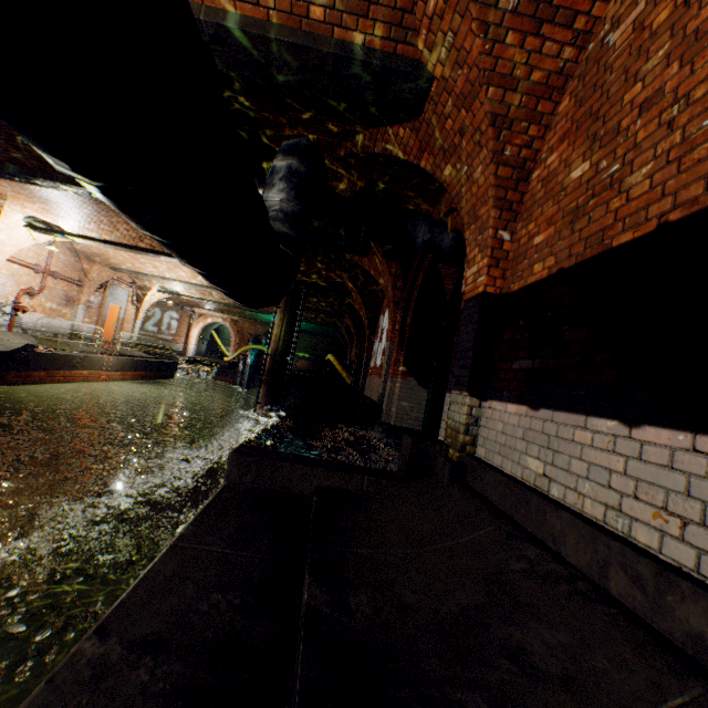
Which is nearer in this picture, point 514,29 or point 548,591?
point 548,591

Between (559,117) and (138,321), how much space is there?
83.1ft

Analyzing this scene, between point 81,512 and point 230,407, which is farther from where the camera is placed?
point 230,407

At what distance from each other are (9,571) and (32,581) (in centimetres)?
78

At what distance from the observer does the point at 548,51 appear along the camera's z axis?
9.59 ft

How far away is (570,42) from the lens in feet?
9.43

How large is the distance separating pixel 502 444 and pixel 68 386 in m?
17.8

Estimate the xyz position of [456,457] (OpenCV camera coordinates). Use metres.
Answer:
(0.99, 1.00, 3.42)

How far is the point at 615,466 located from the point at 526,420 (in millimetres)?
869

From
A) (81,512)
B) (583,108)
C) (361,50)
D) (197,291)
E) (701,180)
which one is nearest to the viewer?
(701,180)

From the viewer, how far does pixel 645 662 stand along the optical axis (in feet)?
4.10

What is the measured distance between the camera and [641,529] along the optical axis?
5.39 feet

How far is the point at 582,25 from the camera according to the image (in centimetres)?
280

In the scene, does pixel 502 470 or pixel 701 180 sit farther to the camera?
pixel 502 470

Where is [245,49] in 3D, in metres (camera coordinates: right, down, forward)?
(-1.11, -3.11, 3.61)

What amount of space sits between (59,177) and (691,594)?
11.5m

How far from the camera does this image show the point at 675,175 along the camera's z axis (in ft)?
6.00

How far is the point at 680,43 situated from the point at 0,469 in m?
18.5

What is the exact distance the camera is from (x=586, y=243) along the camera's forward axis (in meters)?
2.41

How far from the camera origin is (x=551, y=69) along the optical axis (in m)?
2.99

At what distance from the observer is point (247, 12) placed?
338 centimetres

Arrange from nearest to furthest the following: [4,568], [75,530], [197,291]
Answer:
[4,568] → [75,530] → [197,291]

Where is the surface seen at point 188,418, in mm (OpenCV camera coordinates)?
(-13643, 5339, 29203)
